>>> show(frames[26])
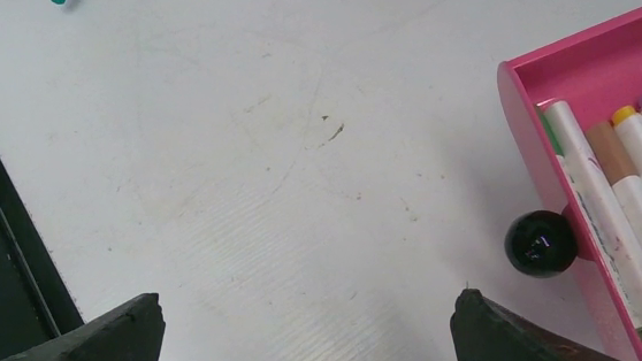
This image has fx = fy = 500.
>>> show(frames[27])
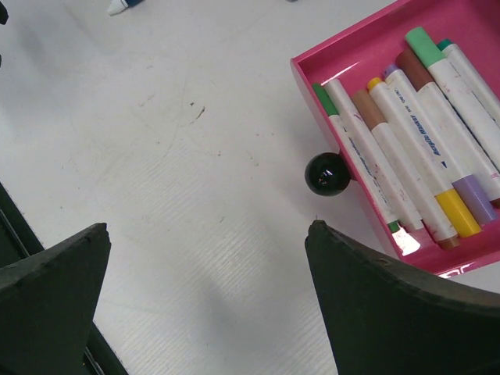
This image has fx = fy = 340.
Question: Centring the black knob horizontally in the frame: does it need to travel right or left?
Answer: Left

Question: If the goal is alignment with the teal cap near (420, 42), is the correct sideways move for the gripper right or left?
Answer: Right

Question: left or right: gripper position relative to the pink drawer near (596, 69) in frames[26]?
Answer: Left

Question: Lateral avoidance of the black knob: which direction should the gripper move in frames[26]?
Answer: Left

